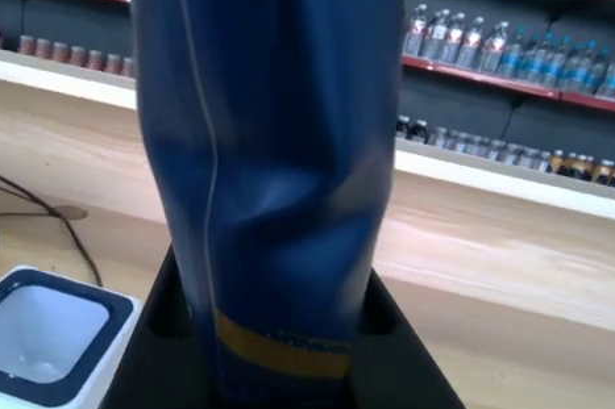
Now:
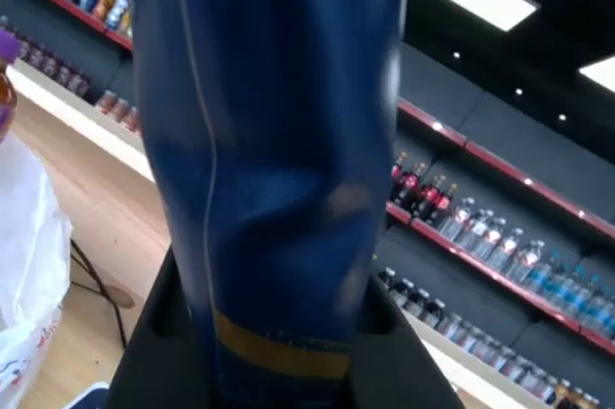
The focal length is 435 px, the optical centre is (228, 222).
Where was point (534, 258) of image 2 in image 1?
[500, 42]
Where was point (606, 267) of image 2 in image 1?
[577, 23]
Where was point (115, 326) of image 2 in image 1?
[69, 238]
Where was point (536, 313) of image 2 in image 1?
[517, 97]
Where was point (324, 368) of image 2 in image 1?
on the gripper
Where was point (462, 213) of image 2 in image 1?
[418, 23]
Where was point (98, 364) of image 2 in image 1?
[54, 269]
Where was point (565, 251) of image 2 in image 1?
[532, 23]
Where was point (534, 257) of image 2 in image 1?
[500, 41]
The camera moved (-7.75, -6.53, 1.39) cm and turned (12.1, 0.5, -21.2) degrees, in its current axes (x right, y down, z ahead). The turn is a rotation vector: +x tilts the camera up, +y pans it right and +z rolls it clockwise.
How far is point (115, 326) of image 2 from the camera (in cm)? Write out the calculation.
Same point in image 1: (69, 238)
Lens distortion: small
Without the rotation = (69, 238) rotated by (-12.1, -0.5, 21.2) degrees = (50, 269)
Parallax in x = 50 − 115 = -65 px
Pixels from centre = 50 − 228 = -178 px
Depth = (focal length × move right − pixels from centre × move ahead) / parallax = (435 × (-7.75) − (-178) × 1.39) / (-65) = (-3371.25 − (-247.42)) / (-65) = -3123.83 / (-65) = 48.1 cm
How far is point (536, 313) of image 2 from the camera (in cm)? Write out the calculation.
Same point in image 1: (517, 97)
Lens distortion: small
Without the rotation = (517, 97) rotated by (-12.1, -0.5, 21.2) degrees = (517, 299)
Parallax in x = 517 − 536 = -19 px
Pixels from centre = 517 − 228 = 289 px
Depth = (focal length × move right − pixels from centre × move ahead) / parallax = (435 × (-7.75) − 289 × 1.39) / (-19) = (-3371.25 − 401.71) / (-19) = -3772.96 / (-19) = 198.6 cm
